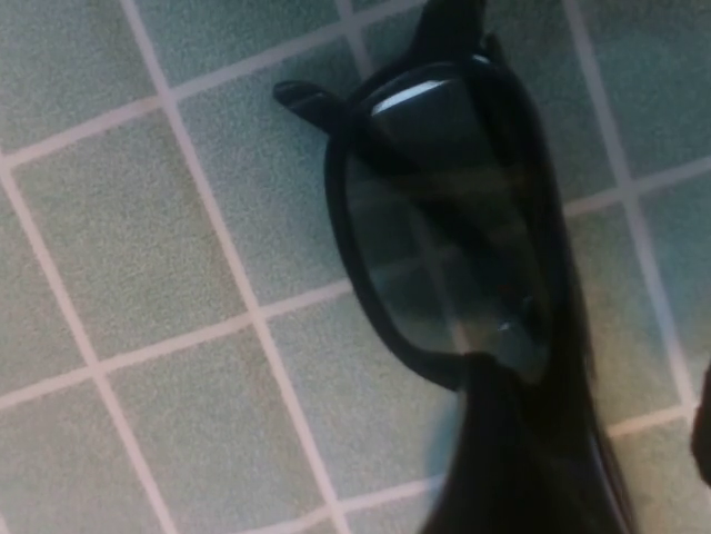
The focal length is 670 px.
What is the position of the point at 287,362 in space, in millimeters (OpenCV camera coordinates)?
(-16, 19, 158)

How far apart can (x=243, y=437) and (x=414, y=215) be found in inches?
2.67

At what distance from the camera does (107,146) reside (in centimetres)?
15.2

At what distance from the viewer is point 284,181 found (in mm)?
150

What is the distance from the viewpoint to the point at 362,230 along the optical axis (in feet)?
0.484

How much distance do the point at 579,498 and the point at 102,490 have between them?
132 mm

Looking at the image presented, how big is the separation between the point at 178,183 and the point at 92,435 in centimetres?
6.7

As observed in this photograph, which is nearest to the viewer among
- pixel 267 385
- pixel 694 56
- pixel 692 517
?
pixel 692 517

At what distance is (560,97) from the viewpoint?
0.462ft

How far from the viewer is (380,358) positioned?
0.512ft

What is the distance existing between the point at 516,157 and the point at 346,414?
70mm

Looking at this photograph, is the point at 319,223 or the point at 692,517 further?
the point at 319,223

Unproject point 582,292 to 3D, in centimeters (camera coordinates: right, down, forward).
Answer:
(5.0, 0.2, 14.9)

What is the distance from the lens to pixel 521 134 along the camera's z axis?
0.461ft

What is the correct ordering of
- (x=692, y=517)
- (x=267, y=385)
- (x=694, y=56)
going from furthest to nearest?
(x=267, y=385), (x=694, y=56), (x=692, y=517)

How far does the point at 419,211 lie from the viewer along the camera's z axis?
0.146 m

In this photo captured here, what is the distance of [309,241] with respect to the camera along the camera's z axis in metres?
0.152

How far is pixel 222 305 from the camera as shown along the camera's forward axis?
15.7 centimetres

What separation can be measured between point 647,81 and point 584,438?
0.280ft

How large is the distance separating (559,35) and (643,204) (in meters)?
0.039

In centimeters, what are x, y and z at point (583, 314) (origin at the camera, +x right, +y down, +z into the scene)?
(5.1, 0.7, 14.9)
